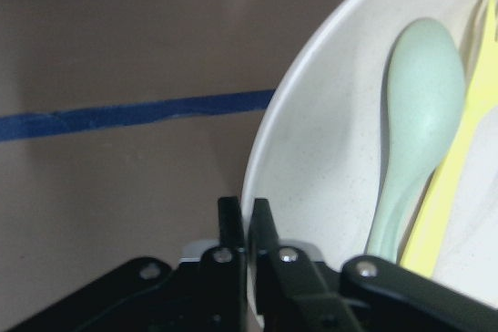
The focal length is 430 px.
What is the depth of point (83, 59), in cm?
17.6
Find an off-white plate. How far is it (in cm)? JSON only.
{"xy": [317, 167], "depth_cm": 17.1}
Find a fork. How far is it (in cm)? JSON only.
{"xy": [426, 238], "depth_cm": 19.2}
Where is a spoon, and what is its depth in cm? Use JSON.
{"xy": [426, 83], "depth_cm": 16.2}
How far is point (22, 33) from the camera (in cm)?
16.4
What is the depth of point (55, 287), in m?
0.198
